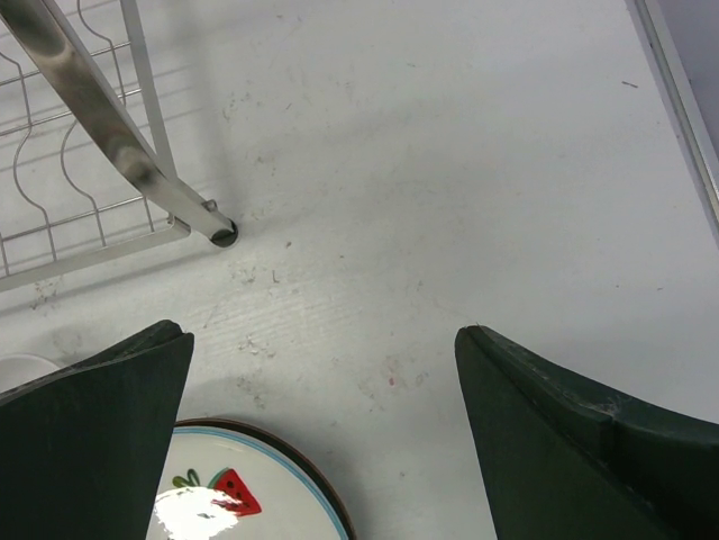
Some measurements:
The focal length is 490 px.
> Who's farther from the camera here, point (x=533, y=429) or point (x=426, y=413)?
point (x=426, y=413)
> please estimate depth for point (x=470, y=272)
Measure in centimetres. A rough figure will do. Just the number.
38
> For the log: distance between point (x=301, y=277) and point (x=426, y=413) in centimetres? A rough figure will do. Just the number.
14
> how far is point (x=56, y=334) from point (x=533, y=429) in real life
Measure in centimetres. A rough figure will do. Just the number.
39
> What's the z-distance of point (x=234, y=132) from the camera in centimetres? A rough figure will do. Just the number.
40
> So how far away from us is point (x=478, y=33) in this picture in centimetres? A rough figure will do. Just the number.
40
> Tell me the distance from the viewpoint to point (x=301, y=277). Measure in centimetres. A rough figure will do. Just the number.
38
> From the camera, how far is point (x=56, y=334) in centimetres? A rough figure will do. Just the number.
38
